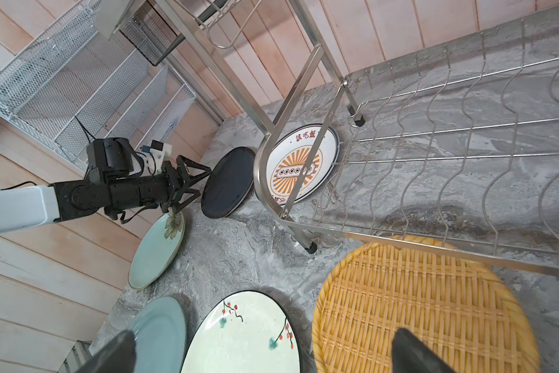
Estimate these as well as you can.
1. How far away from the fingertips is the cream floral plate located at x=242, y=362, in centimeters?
28.6
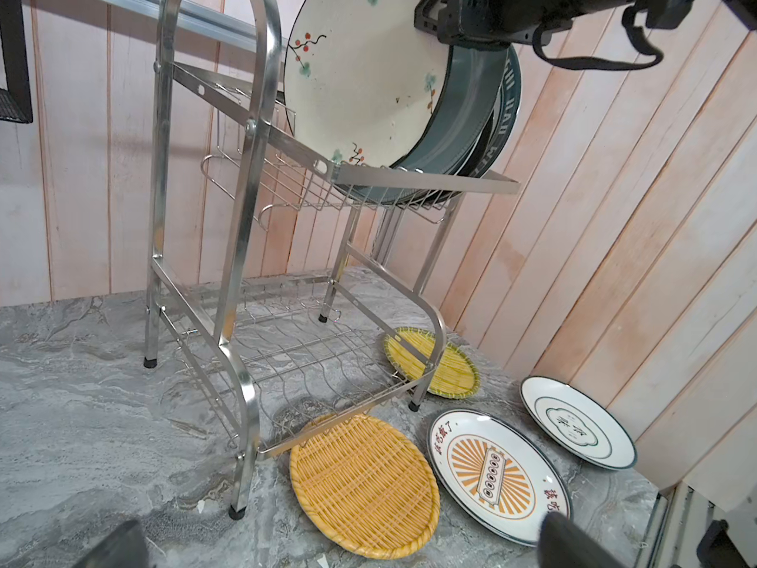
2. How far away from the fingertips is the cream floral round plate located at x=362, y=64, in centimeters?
41.5
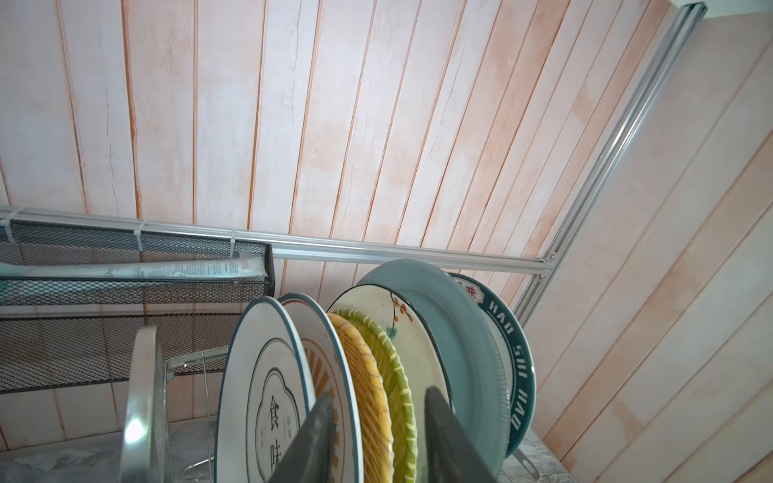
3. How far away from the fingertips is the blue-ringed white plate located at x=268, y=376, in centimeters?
13.7
